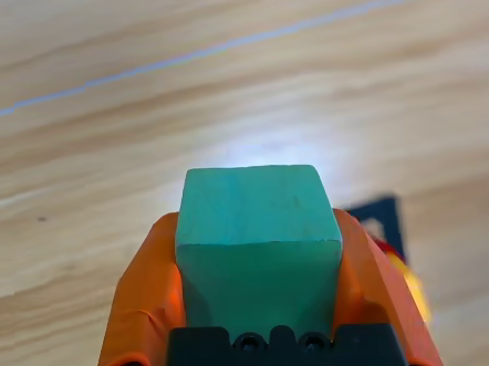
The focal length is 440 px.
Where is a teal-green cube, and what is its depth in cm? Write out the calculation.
Position in the image: (257, 237)
Endpoints: (176, 255), (341, 249)
Span in the image = √((341 - 176)² + (255 - 249)²) = 165 px
Real span ≈ 4.1 cm
Distance from the camera = focal length × real span / span in the image = 440 × 4.1 / 165 = 10.9 cm
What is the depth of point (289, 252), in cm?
10.9
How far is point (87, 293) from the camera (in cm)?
37.0
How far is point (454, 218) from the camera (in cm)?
38.4
